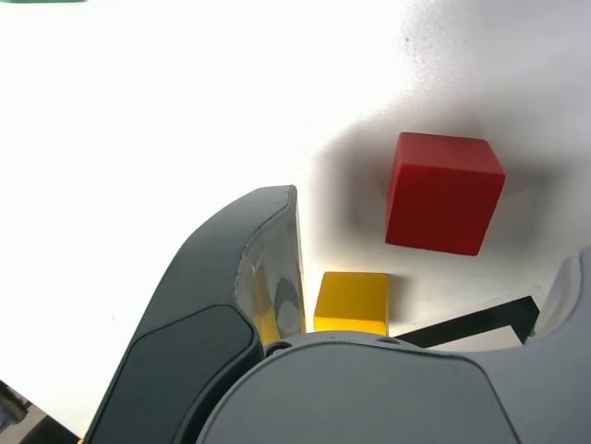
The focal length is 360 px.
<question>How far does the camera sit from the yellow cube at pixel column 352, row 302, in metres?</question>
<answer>approx. 0.206 m</answer>
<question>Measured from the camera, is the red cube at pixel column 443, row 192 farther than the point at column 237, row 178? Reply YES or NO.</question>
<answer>NO</answer>
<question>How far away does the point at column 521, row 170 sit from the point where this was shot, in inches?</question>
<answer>approx. 6.7 in</answer>
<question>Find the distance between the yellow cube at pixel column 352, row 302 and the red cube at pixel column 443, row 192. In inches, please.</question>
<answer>approx. 3.6 in</answer>
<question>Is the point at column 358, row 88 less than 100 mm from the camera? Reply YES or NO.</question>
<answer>NO</answer>
